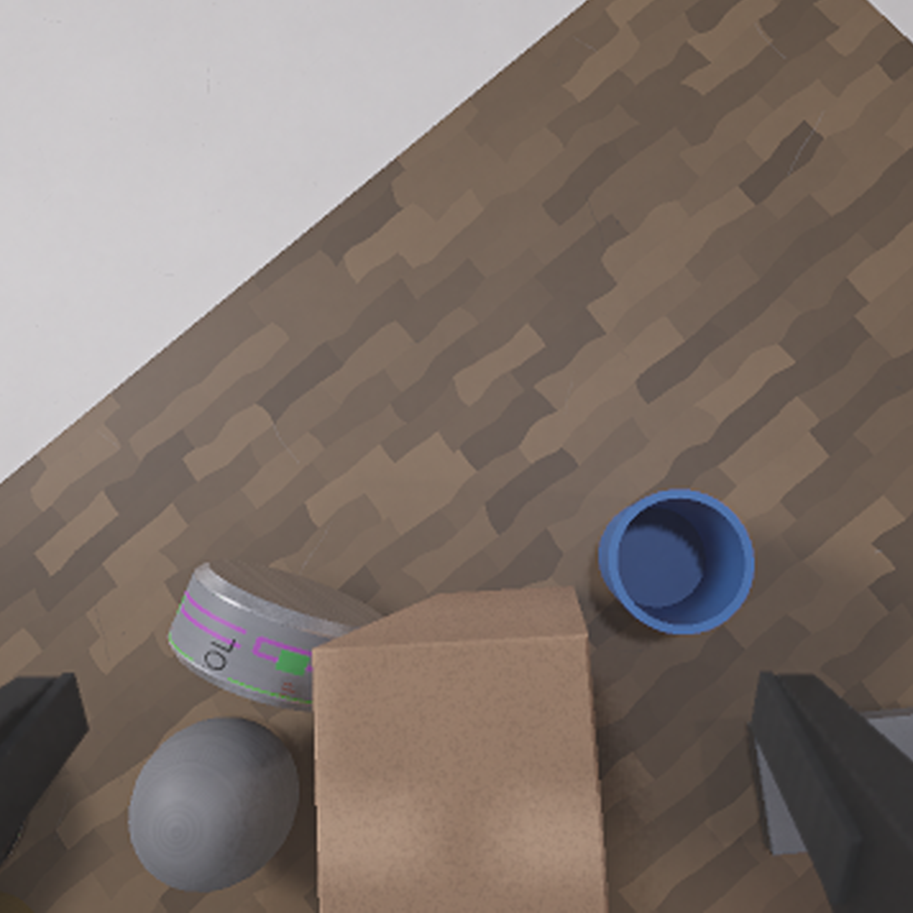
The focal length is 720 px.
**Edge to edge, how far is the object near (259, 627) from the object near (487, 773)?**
roughly 1.5 centimeters

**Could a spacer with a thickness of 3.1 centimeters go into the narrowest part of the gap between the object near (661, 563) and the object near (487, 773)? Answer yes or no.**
no

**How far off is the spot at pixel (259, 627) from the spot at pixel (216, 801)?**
roughly 7.6 centimeters

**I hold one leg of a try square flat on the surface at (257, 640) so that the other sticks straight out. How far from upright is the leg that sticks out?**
roughly 7°

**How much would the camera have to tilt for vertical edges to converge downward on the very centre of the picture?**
roughly 10°

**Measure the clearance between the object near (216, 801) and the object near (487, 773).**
roughly 6.1 centimeters

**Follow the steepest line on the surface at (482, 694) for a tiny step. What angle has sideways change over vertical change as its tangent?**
roughly 90°

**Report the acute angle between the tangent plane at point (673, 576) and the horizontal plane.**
roughly 0°

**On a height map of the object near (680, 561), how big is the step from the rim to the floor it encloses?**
roughly 7.1 centimeters

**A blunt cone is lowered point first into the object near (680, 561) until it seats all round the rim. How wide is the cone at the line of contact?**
roughly 4.6 centimeters

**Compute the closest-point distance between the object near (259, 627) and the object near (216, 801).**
roughly 2.7 centimeters

